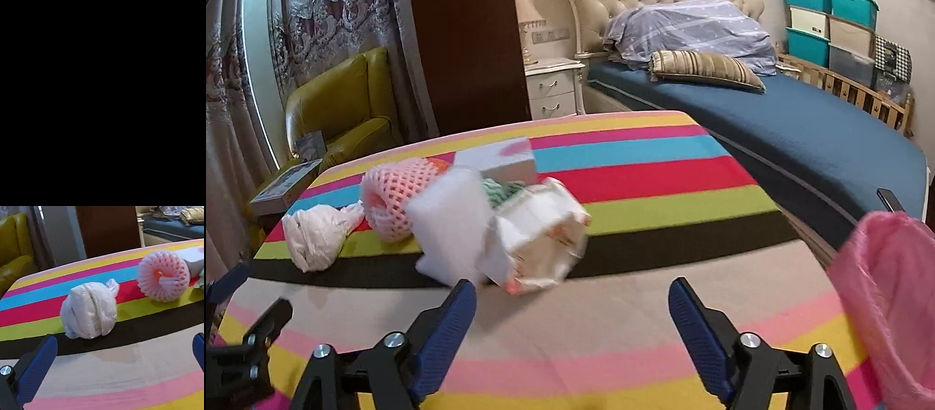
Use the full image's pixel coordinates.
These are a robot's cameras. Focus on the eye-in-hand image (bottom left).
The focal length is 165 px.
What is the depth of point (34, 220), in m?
1.37
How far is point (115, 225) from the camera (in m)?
0.71
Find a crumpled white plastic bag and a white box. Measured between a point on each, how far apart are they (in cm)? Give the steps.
Crumpled white plastic bag: pixel (90, 311), depth: about 18.9 cm
White box: pixel (200, 257), depth: about 29.4 cm
Offset in the image plane: about 20.8 cm
Depth offset = 29.4 - 18.9 = 10.5 cm
Distance = sqrt(offset in the image plane^2 + depth offset^2) = sqrt(20.8^2 + 10.5^2) = 23.3 cm
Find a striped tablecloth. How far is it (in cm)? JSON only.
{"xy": [152, 380], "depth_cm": 14.8}
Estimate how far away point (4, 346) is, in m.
0.22
